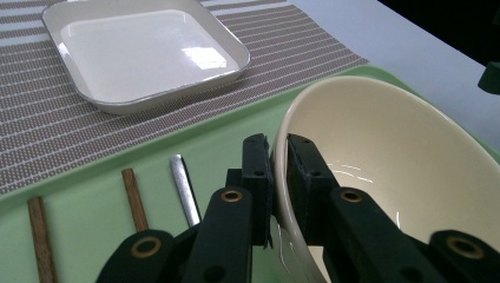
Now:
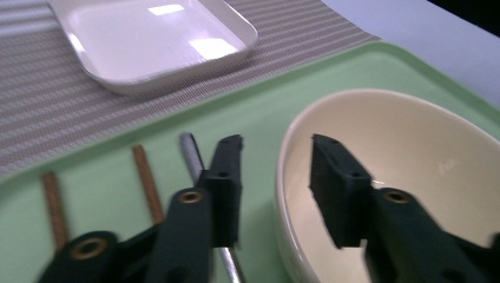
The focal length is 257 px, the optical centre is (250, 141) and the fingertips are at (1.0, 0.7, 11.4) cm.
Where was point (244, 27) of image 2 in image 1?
[237, 47]
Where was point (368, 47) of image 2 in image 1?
[357, 70]
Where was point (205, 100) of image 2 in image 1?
[197, 122]
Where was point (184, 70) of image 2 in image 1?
[177, 90]
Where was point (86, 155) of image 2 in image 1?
[76, 179]
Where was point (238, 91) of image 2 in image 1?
[230, 113]
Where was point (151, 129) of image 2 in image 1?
[142, 151]
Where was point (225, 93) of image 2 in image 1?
[217, 115]
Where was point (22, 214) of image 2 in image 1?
[7, 241]
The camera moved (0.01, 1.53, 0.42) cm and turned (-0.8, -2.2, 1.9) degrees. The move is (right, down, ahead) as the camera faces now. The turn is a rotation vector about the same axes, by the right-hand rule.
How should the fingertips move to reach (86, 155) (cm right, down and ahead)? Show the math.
In image 1: (76, 179)
Lens distortion: small
Corrected for the turn = (76, 179) rotated by (0.8, 2.2, -1.9) degrees = (92, 180)
Parallax in y = 180 − 155 = 25 px
Pixels from centre = 180 − 141 = 39 px
Depth = (focal length × move down − pixels from centre × move ahead) / parallax = (257 × 1.53 − 39 × 0.42) / 25 = (393.21 − 16.38) / 25 = 376.83 / 25 = 15.1 cm
Right of the camera ≈ -9.8 cm
Down from the camera ≈ 0.8 cm
From the fingertips = (right, down, depth) − fingertips = (-9.8, 0.8, 15.1) − (1.0, 0.7, 11.4) = (-10.8, 0.1, 3.7) cm
Between the fingers? no
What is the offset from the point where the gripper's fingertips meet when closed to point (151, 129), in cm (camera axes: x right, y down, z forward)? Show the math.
In image 1: (142, 151)
Lens distortion: small
Corrected for the turn = (142, 151) rotated by (0.8, 2.2, -1.9) degrees = (154, 151)
Parallax in y = 151 − 129 = 22 px
Pixels from centre = 151 − 141 = 10 px
Depth = (focal length × move down − pixels from centre × move ahead) / parallax = (257 × 1.53 − 10 × 0.42) / 22 = (393.21 − 4.2) / 22 = 389.01 / 22 = 17.7 cm
Right of the camera = (x − centre x) × depth / focal length = (151 − 250) × 17.7 / 257 = -6.8 cm
Down from the camera = (y − centre y) × depth / focal length = (129 − 141) × 17.7 / 257 = -0.8 cm
From the fingertips = (right, down, depth) − fingertips = (-6.8, -0.8, 17.7) − (1.0, 0.7, 11.4) = (-7.8, -1.5, 6.3) cm
Between the fingers? no
